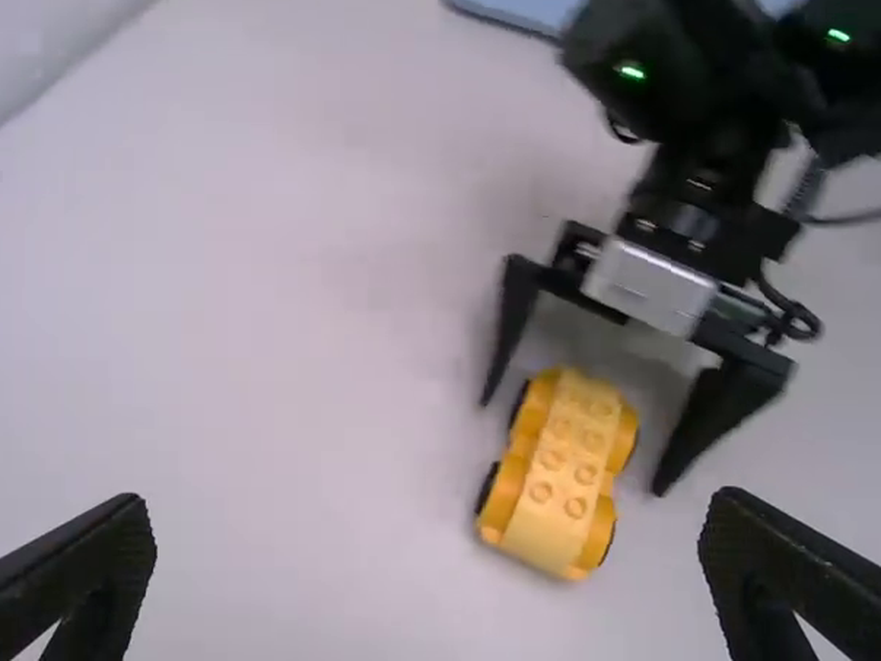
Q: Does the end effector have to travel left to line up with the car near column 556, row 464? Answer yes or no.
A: No.
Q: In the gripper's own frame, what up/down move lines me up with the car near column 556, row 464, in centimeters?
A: The gripper should go 9.9cm down.
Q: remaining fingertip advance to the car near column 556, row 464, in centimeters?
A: 12.9cm or so.
